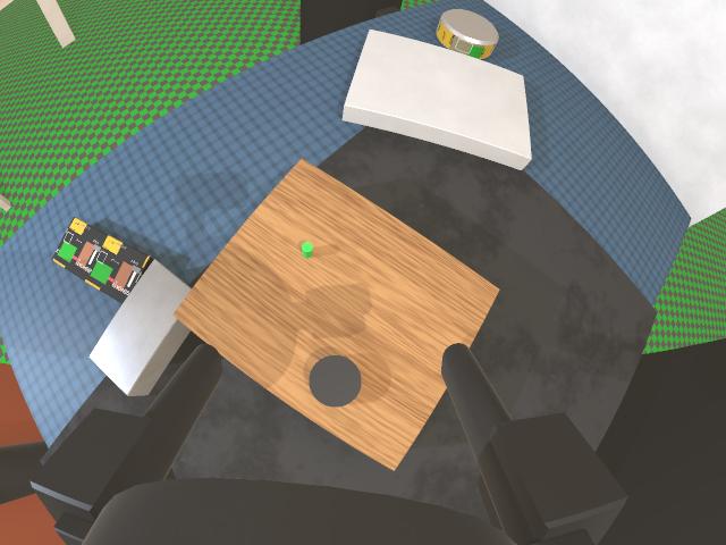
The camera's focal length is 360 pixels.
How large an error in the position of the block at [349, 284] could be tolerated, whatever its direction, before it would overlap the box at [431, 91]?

4.0 inches

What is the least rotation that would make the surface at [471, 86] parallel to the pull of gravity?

90 deg

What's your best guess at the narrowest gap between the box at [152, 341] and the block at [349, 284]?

0.3 inches

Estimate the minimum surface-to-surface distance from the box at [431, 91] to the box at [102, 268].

9.1 inches

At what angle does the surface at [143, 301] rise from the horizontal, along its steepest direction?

0 deg

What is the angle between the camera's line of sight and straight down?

18 deg

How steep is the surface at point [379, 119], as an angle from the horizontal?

89 deg

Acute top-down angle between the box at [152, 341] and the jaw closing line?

57 deg

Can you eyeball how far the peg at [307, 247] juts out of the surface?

0.5 inches

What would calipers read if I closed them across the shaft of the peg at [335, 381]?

1.2 inches

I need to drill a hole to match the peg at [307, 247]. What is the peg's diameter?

0.3 inches

